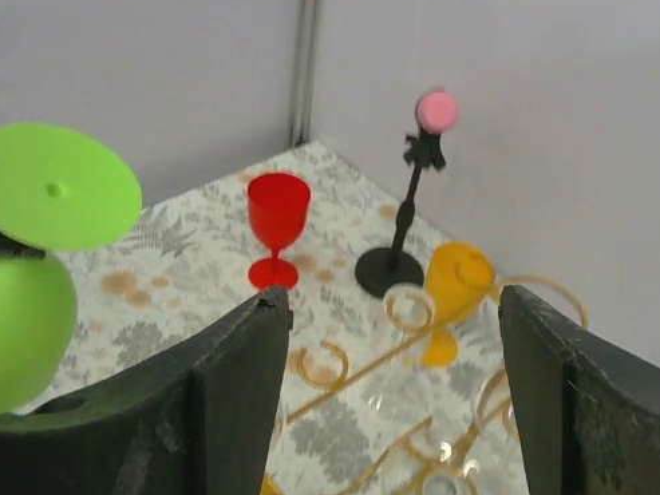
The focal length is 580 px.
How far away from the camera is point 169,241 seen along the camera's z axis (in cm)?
91.8

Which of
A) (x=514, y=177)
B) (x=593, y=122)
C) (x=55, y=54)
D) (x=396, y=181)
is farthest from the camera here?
(x=396, y=181)

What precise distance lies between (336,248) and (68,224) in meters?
0.69

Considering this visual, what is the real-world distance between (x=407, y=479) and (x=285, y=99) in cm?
71.6

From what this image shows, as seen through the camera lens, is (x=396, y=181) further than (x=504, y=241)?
Yes

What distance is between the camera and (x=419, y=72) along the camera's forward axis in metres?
0.89

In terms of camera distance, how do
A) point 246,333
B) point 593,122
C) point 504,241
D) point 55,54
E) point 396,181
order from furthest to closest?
1. point 396,181
2. point 504,241
3. point 55,54
4. point 593,122
5. point 246,333

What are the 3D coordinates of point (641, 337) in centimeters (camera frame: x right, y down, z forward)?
(45.1, 13.2, 79.4)

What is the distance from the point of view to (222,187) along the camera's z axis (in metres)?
1.02

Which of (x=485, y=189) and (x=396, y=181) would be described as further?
(x=396, y=181)

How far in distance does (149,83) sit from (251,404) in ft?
2.81

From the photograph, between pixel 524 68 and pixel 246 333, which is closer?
pixel 246 333

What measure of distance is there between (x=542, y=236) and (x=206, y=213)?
0.54m

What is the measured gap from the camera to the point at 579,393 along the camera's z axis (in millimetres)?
82

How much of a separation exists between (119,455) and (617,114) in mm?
751

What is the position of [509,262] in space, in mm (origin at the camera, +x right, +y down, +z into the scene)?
(294, 25, 924)

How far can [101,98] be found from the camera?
33.44 inches

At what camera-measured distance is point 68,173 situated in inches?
11.45

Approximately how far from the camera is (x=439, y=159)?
69.0 centimetres

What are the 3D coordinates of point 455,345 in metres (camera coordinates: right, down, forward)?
(0.182, 0.142, 0.826)

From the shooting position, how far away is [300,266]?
35.83 inches

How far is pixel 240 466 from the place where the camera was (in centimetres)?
10.8

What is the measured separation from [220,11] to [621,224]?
667 millimetres
